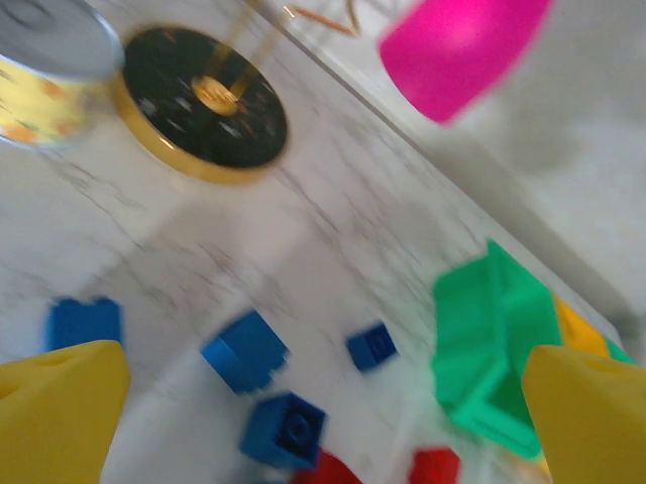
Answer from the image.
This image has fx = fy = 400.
**Suppose the blue lego at pixel 247,350 and the blue brick at pixel 370,347 switched positions. On which side of the blue lego at pixel 247,350 would the blue brick at pixel 370,347 then be, right or left?**
Left.

**To grab the blue lego at pixel 247,350 from the side while staying clear of the blue brick at pixel 370,347, approach from its left or right side, camera's view?**
Left.

